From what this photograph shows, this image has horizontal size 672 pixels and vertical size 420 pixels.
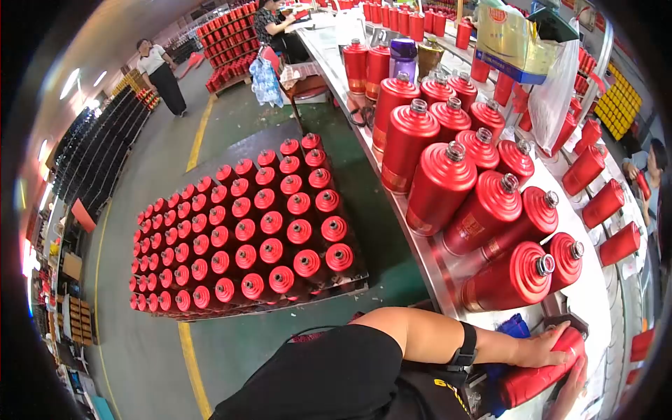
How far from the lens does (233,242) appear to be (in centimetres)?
119.1

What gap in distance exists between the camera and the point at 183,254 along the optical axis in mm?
633

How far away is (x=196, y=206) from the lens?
0.73 meters

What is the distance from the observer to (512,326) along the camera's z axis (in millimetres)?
281

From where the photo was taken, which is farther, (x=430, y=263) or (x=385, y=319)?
(x=430, y=263)

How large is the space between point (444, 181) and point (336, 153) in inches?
56.70

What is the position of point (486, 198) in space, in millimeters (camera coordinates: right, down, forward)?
(184, -30, 241)

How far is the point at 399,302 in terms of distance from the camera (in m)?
0.96

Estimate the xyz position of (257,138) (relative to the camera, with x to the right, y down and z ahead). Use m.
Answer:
(-0.656, -0.604, 1.400)

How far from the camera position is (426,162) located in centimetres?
26.2

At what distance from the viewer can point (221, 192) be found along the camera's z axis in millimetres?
750

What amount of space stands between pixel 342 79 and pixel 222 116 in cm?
165.0

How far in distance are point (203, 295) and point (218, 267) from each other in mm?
116

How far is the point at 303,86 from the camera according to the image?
1.12 meters

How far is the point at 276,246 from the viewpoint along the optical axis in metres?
0.63

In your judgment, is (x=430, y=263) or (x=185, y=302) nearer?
(x=430, y=263)

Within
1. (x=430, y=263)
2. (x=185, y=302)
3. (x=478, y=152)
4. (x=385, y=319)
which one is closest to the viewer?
(x=385, y=319)

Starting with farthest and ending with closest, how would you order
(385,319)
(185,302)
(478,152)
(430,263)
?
(185,302) > (430,263) > (478,152) > (385,319)

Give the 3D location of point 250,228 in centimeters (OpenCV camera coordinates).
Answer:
(-32.1, 2.6, 66.8)

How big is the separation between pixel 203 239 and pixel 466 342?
0.81 meters

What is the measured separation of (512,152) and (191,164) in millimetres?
2064

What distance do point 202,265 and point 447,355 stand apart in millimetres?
743
